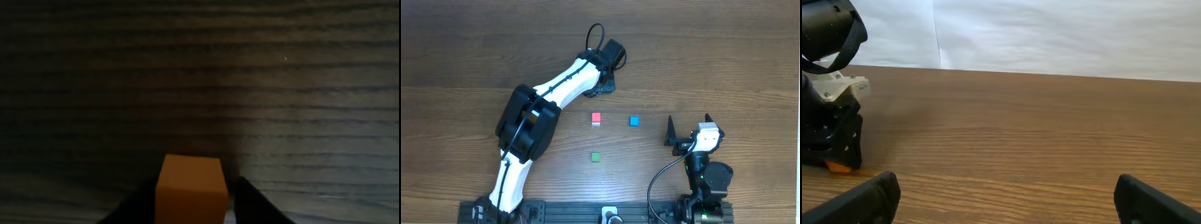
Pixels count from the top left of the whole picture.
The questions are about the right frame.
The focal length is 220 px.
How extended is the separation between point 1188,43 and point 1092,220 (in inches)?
21.41

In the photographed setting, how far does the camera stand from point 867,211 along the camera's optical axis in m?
0.08

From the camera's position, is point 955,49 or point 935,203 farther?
point 955,49

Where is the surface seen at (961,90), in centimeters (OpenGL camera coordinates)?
(-9.5, 5.1, -54.1)

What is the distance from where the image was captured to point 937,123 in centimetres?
42.8

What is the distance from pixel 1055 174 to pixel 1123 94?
33.2 centimetres

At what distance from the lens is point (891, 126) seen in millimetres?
419

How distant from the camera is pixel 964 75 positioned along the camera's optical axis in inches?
24.15

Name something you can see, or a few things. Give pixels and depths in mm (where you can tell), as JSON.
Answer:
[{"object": "orange cube", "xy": [838, 167]}, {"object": "white wall", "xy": [1076, 34], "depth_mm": 564}]

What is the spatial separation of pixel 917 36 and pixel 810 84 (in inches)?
15.79

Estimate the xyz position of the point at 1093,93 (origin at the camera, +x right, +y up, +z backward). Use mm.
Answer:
(223, 45, -535)

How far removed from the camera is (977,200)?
0.933ft

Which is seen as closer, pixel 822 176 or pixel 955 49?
pixel 822 176

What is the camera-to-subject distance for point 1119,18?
0.53 meters

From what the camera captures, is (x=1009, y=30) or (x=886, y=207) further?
(x=1009, y=30)

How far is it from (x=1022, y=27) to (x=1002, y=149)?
0.35 m

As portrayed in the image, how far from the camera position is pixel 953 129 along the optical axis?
41.2 cm

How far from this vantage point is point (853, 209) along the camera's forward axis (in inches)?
2.83
